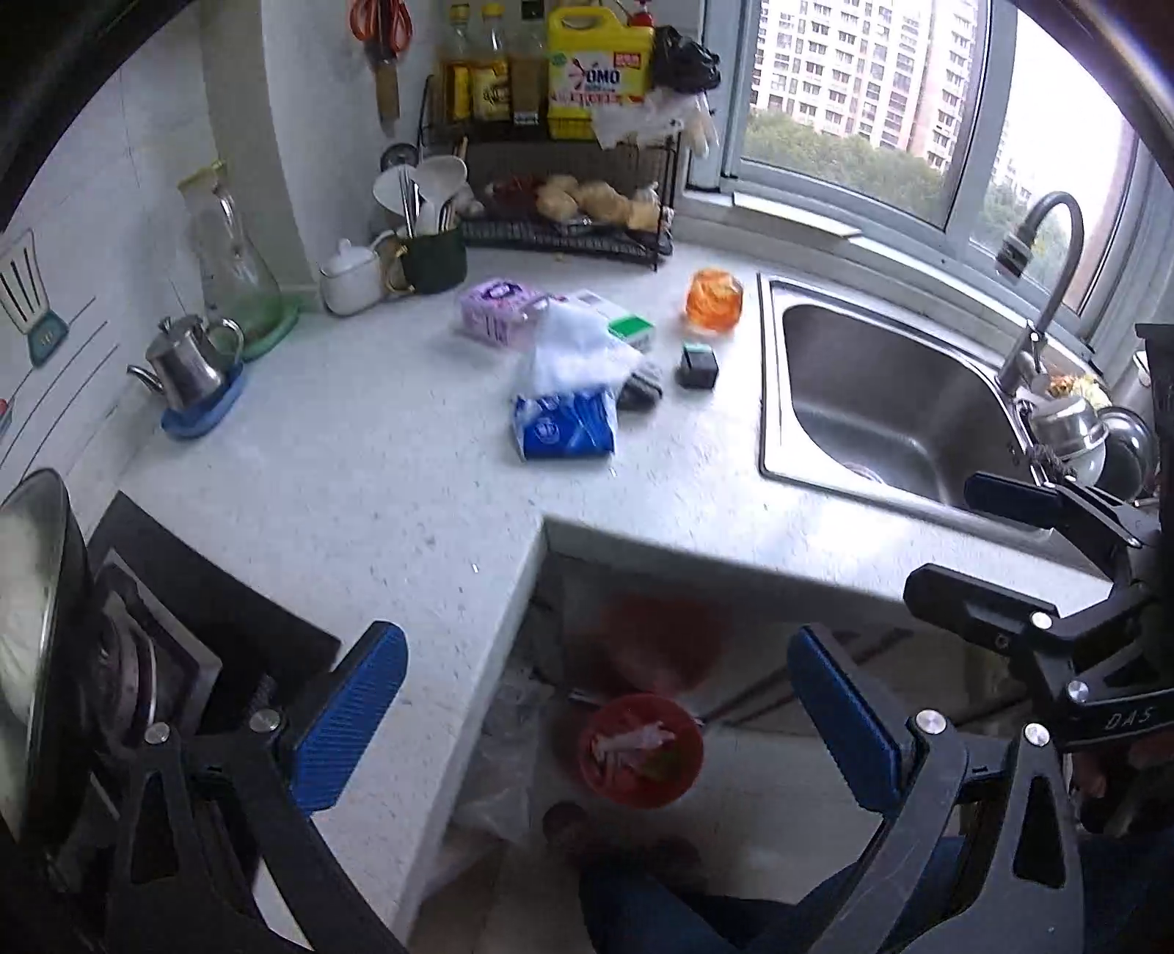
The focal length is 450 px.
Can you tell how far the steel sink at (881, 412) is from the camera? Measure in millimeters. About 648 mm.
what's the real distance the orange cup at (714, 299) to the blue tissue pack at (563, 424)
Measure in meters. About 0.23 m apart.
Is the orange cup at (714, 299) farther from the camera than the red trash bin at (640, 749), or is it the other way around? The red trash bin.
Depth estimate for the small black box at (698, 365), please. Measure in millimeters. About 394 mm from the camera.
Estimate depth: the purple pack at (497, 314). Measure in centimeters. Roughly 40 cm.
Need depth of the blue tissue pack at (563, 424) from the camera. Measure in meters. Looks like 0.35 m.
